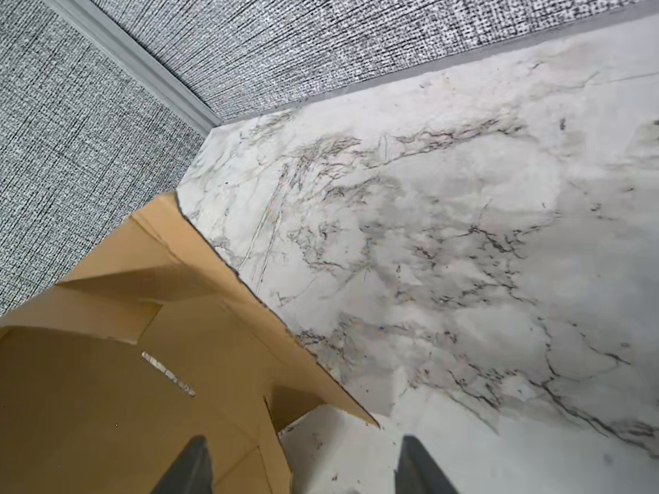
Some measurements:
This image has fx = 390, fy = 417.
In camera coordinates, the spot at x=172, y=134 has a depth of 72.2 cm.
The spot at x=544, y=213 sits 20.4 cm from the camera.
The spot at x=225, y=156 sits 57.5 cm from the camera.
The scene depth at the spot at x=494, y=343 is 18.9 cm.
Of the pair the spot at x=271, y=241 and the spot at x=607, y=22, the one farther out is the spot at x=271, y=241.
